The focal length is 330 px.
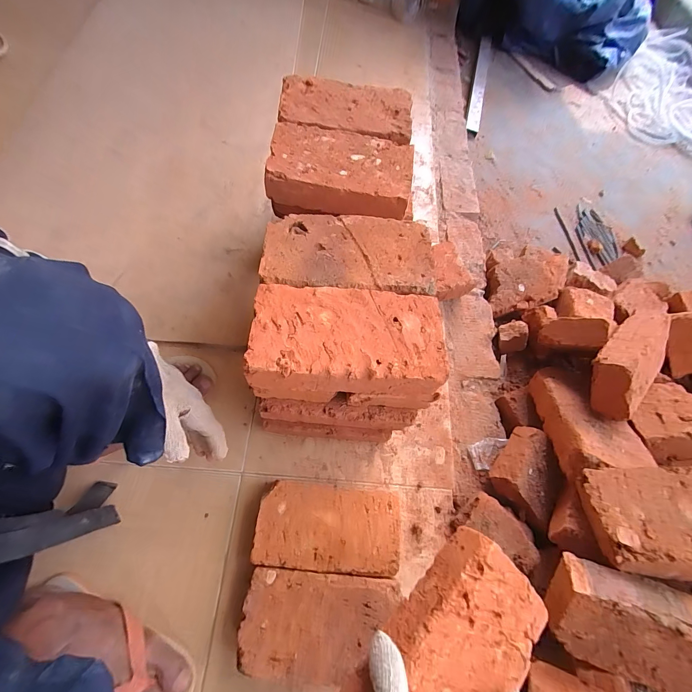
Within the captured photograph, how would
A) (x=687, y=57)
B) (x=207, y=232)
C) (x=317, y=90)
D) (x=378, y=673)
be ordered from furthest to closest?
1. (x=687, y=57)
2. (x=207, y=232)
3. (x=317, y=90)
4. (x=378, y=673)

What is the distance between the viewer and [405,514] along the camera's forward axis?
19.36 inches

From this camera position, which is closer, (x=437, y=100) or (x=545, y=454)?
(x=545, y=454)

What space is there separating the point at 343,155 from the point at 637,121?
1153 millimetres

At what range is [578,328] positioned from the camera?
51.0cm

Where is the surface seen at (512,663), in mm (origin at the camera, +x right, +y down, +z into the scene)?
(145, 276, 283)

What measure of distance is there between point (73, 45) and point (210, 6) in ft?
1.22

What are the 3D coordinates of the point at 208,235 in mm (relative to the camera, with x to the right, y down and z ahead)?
(-276, -222, 651)

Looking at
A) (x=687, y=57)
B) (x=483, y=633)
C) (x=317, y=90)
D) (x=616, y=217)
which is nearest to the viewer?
(x=483, y=633)

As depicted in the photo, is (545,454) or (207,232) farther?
(207,232)

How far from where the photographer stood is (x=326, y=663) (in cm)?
37.6

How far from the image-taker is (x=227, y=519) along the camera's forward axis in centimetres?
47.8

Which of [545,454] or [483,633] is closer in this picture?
[483,633]

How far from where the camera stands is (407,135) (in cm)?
46.5

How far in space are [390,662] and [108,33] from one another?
55.69 inches

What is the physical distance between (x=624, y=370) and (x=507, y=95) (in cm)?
99.2

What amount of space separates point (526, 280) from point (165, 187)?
2.575ft

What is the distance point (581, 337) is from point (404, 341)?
1.165 feet

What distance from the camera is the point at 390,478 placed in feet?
1.68

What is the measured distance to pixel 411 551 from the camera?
1.543 ft

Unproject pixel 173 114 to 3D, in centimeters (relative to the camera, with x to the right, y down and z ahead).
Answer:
(-41.8, -56.2, 79.0)

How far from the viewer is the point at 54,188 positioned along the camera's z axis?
66.5cm

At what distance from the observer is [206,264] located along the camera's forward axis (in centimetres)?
62.9
